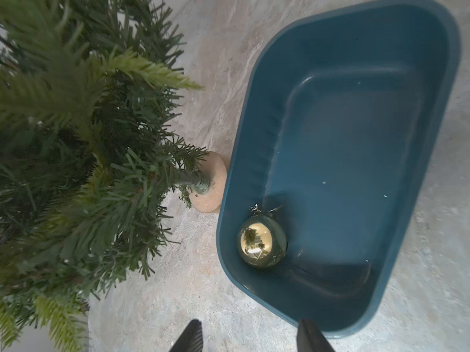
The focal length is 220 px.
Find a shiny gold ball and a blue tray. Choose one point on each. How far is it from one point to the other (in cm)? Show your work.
Shiny gold ball: pixel (262, 240), depth ≈ 23.7 cm
Blue tray: pixel (353, 76), depth ≈ 22.8 cm
Offset in the image plane ≈ 18.7 cm
Depth offset = 23.7 - 22.8 = 0.9 cm
Distance = √(offset in the image plane² + depth offset²) = √(18.7² + 0.9²) = 18.7 cm
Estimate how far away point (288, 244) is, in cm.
26.6
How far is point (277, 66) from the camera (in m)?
0.232
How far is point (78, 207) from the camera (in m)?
0.114
